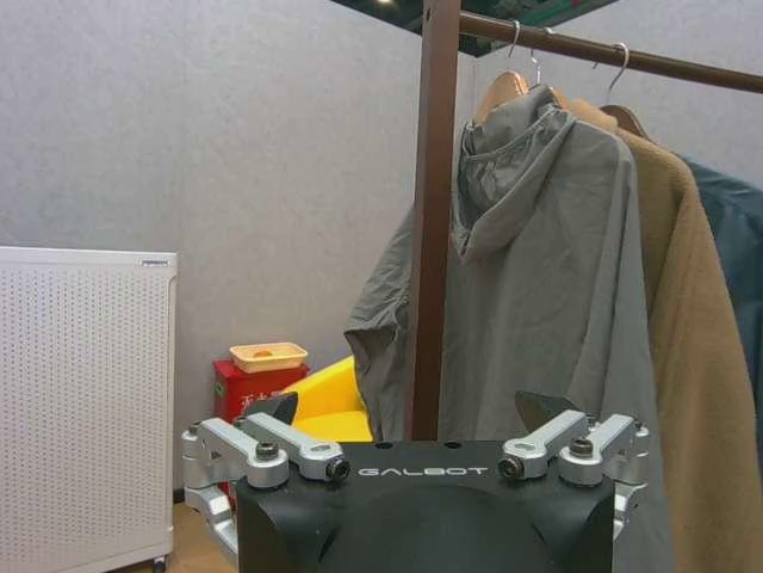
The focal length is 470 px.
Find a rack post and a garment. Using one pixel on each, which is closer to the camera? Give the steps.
Rack post: at (438, 53), depth ≈ 58.1 cm
Garment: at (546, 307), depth ≈ 50.4 cm
Comparison: 50.4 < 58.1
Closer to the camera: garment
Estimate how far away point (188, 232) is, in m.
1.860
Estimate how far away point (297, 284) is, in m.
2.150
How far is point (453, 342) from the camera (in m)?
0.703
